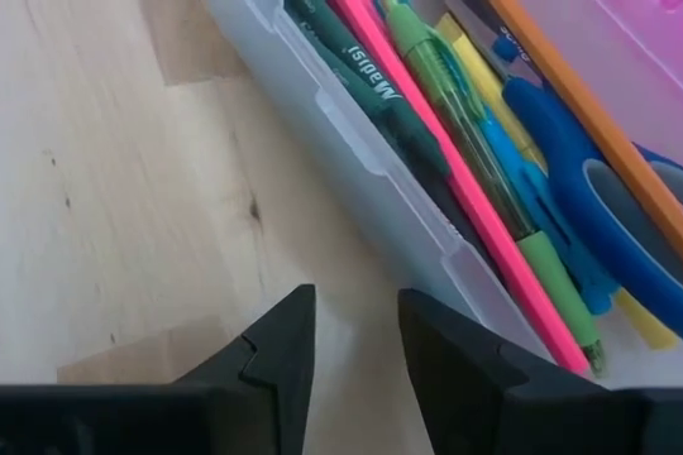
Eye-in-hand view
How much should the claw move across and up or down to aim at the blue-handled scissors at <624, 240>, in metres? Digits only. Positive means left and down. [-0.060, -0.021]
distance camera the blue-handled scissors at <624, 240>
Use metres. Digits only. 0.094
